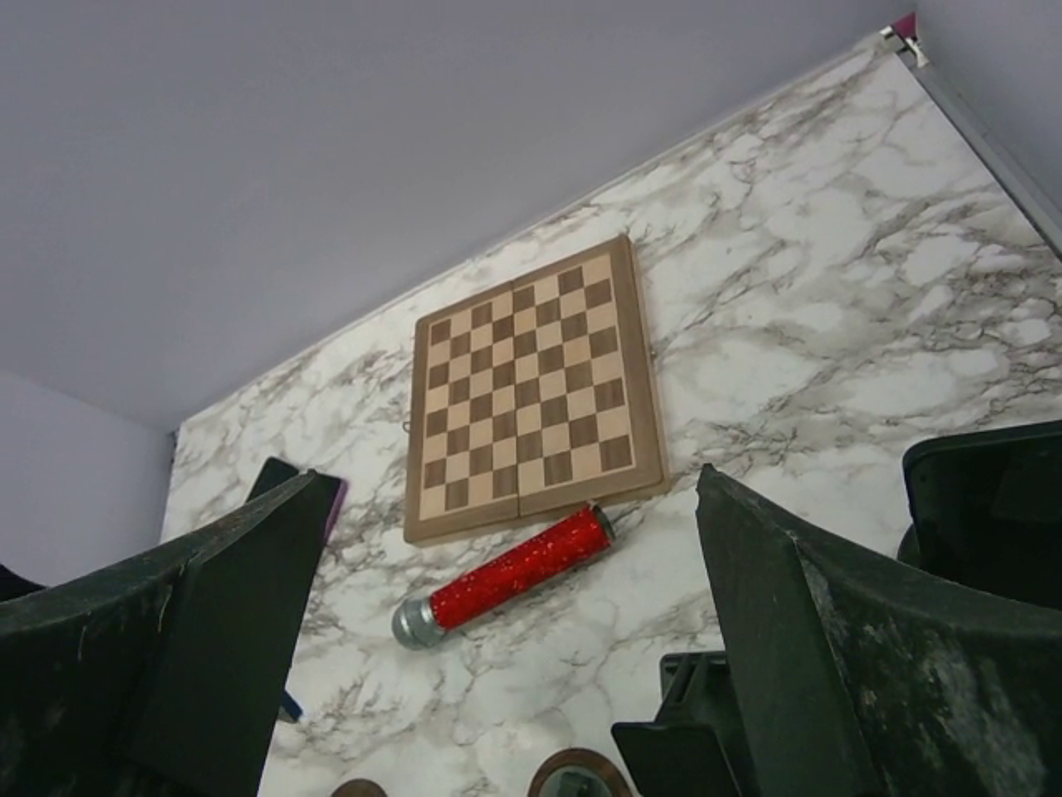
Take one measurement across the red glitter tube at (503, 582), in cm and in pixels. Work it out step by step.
Physical span ≈ 3.7 cm
Edge pixels: (492, 560), (511, 597)
Apparent span = √((511 - 492)² + (597 - 560)²) = 42 px
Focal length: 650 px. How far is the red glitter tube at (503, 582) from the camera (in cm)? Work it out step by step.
Distance from the camera = focal length · physical span / apparent span = 650 · 3.7 / 42 = 57.3 cm
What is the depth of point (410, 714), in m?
0.620
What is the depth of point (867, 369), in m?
0.539
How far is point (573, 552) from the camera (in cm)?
57.1
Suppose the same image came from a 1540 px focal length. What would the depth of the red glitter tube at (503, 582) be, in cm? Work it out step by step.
Distance from the camera = focal length · physical span / apparent span = 1540 · 3.7 / 42 = 135.7 cm
